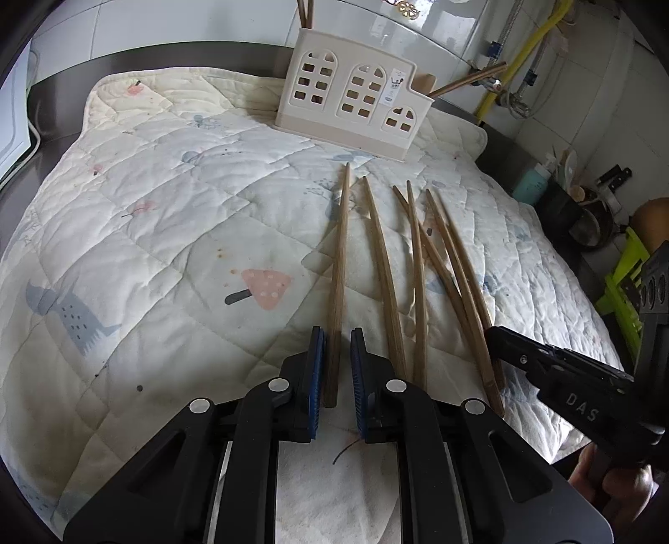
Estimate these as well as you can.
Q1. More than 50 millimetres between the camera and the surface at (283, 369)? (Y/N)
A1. Y

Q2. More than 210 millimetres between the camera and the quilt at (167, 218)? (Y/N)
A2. N

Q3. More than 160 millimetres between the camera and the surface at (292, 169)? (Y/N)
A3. Y

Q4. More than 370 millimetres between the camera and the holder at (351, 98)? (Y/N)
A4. N

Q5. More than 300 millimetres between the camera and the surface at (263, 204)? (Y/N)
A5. N

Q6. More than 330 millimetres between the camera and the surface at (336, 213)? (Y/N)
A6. N

